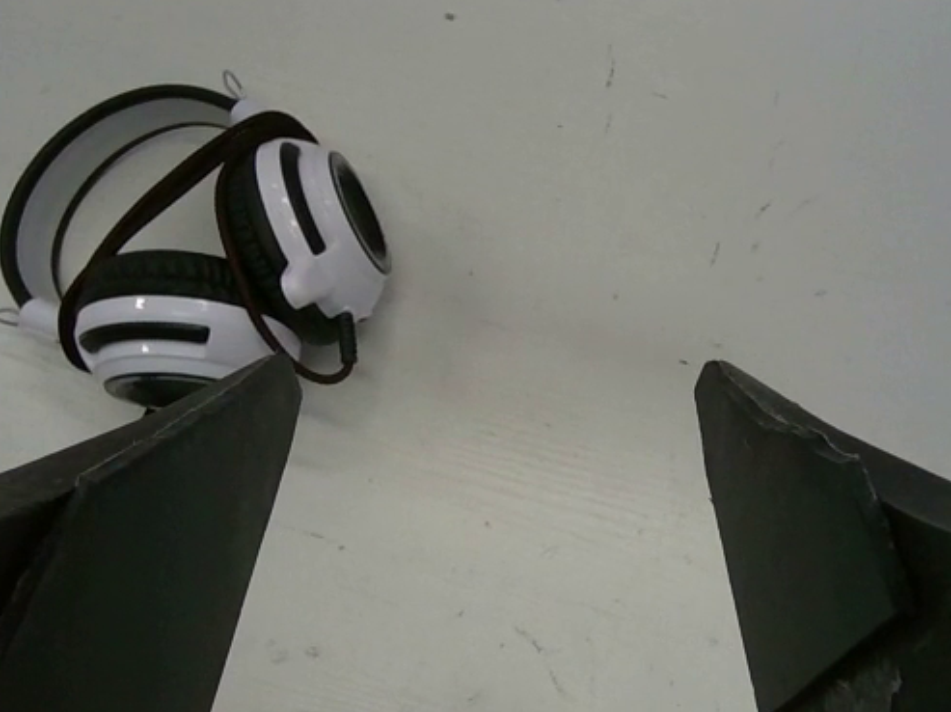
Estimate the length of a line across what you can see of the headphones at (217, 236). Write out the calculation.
Actual size: about 19.3 cm
Endpoints: (1, 267), (375, 215)
Size in the image = sqrt((375 - 1)^2 + (267 - 215)^2) = 378 px
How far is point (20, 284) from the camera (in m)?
0.376
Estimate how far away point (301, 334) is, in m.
0.350
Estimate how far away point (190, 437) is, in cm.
10.3
